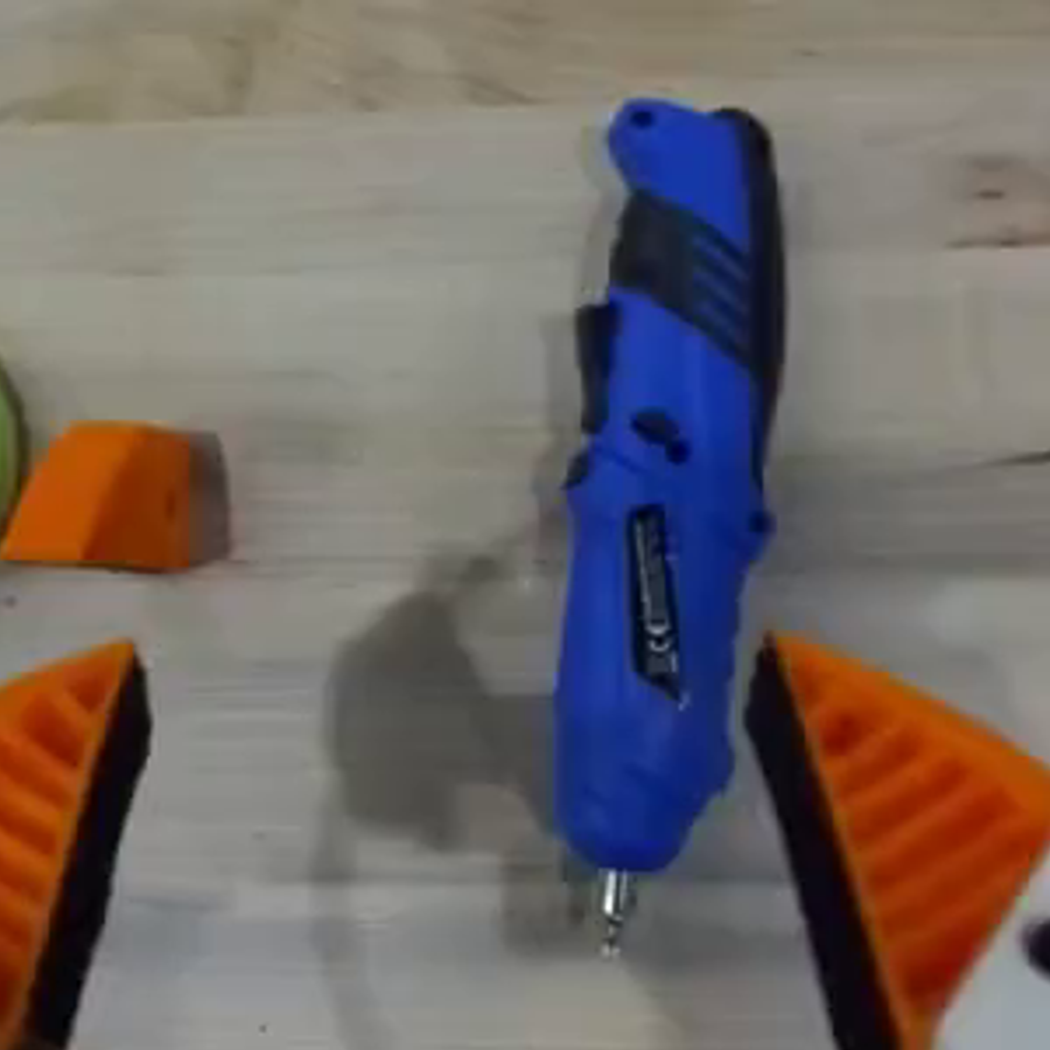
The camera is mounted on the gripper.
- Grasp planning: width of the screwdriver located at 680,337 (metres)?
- 0.052 m
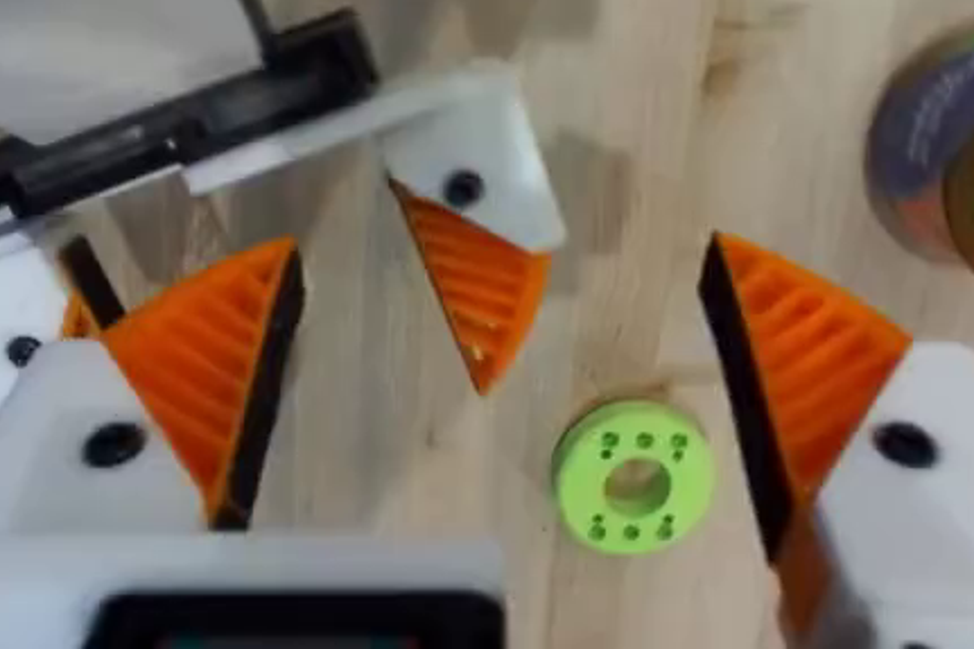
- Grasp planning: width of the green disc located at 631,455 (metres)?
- 0.088 m
